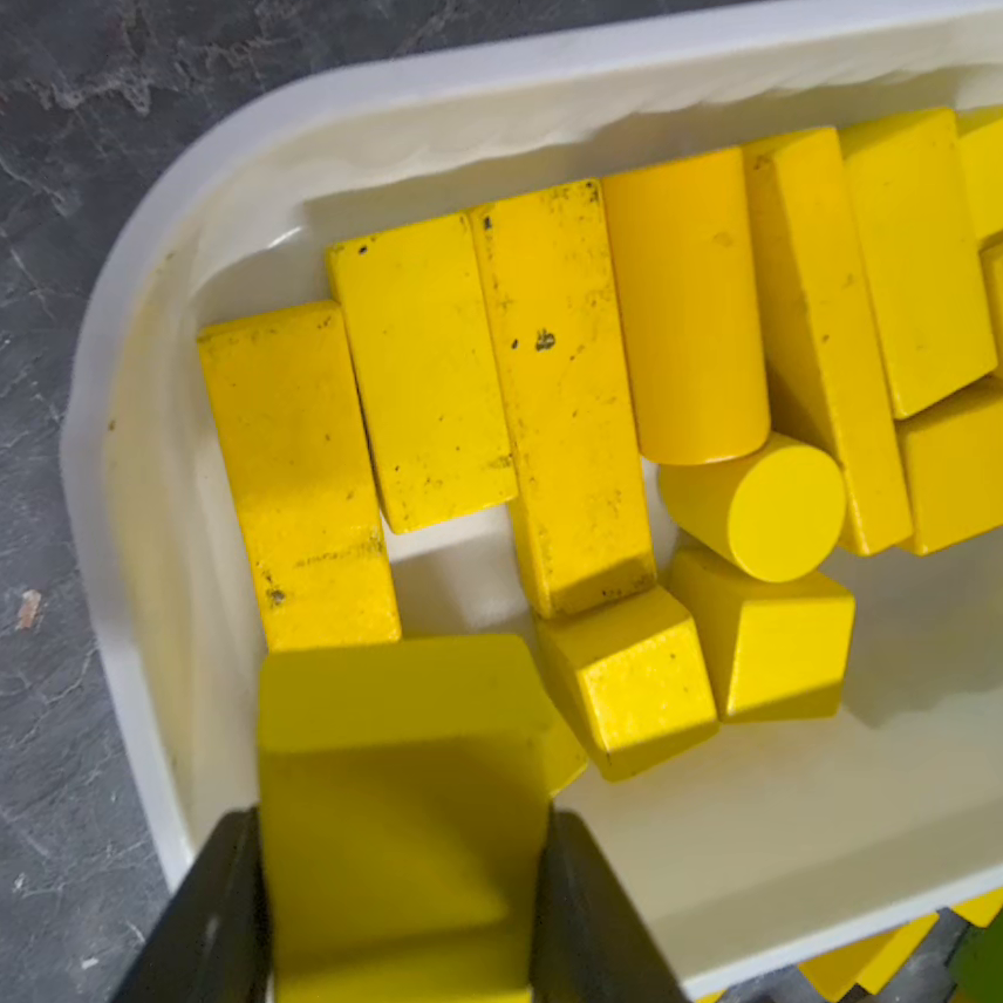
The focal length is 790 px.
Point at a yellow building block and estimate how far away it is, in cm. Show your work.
Location: (279, 366)
Endpoints: (233, 495), (368, 468)
Apparent span = √((368 - 233)² + (495 - 468)²) = 138 px
True span ≈ 2.8 cm
Distance from the camera = focal length × true span / apparent span = 790 × 2.8 / 138 = 16.0 cm
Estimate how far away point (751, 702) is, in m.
0.179
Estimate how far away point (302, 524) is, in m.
0.165
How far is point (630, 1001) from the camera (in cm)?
6.5
